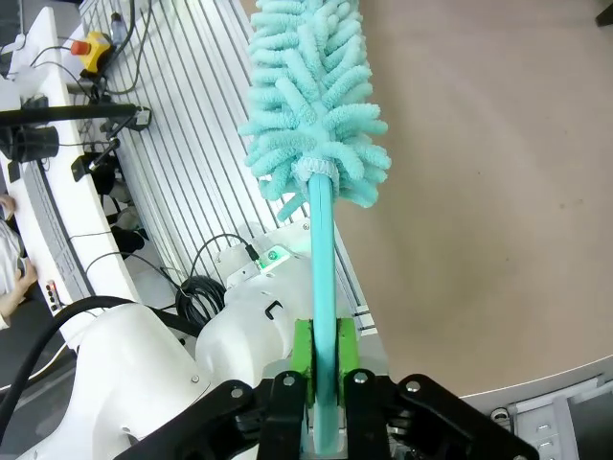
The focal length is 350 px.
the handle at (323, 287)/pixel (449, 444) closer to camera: pixel (449, 444)
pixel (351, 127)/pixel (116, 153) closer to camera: pixel (351, 127)
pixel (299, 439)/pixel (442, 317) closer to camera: pixel (299, 439)
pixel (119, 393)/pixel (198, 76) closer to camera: pixel (119, 393)
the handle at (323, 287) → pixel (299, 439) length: 63 mm
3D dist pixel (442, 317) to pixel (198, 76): 584 mm
